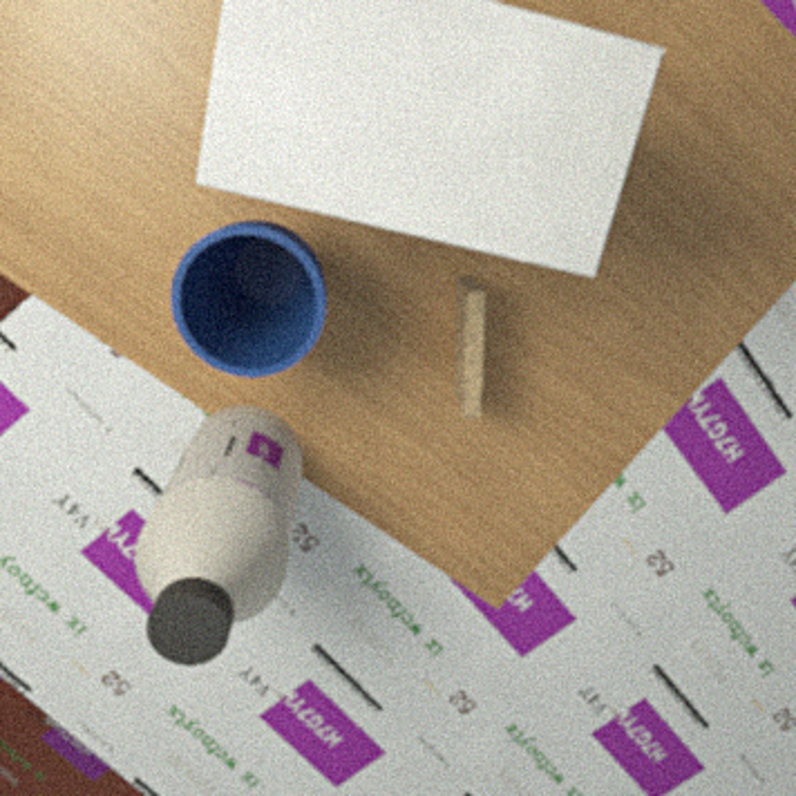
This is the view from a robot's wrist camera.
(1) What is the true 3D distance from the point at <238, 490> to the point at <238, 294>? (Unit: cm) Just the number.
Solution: 11.7
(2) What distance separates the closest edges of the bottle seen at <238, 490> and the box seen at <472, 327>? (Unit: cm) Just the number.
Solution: 8.9
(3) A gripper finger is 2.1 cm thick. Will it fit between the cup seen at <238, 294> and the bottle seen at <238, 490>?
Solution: Yes
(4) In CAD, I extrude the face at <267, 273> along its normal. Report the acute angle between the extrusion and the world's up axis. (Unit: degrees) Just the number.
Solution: 0
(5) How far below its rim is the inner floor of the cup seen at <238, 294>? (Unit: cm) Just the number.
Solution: 8.9
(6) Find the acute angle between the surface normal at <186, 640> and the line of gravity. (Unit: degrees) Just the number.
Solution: 0
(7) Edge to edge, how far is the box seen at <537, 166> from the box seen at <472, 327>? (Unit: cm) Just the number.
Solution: 3.0
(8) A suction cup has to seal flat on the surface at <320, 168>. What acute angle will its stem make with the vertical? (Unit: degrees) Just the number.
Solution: 0
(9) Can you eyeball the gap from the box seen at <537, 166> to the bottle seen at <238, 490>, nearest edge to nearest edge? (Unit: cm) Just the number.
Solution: 12.4
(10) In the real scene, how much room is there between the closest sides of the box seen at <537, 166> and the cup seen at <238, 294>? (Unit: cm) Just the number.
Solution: 1.8
